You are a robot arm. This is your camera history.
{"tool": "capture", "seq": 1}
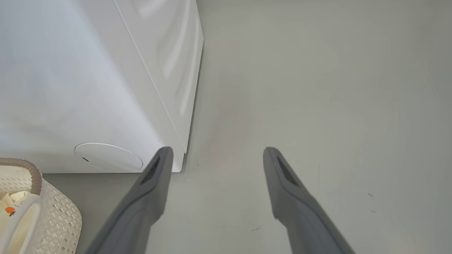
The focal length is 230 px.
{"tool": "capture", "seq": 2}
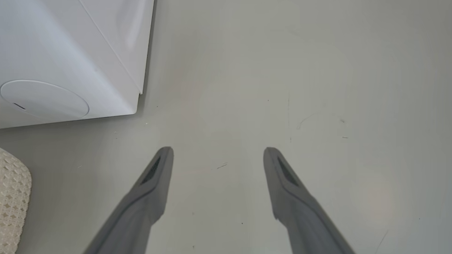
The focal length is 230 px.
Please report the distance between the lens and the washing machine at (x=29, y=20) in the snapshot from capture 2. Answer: About 172 mm
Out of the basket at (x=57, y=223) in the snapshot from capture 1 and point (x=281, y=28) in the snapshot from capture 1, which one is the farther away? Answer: Point (x=281, y=28) in the snapshot from capture 1
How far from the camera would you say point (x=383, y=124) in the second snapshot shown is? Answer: About 322 mm
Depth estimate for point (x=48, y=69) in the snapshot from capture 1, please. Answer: About 201 mm
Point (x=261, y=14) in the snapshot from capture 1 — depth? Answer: About 705 mm
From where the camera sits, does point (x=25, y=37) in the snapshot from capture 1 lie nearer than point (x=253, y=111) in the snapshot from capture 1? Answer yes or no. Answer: Yes
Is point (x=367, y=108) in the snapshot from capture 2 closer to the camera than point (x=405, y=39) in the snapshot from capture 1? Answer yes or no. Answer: Yes
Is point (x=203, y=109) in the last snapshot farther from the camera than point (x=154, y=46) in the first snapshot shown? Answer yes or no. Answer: Yes
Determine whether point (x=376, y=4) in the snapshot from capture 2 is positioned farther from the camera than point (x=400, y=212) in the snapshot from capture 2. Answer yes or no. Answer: Yes
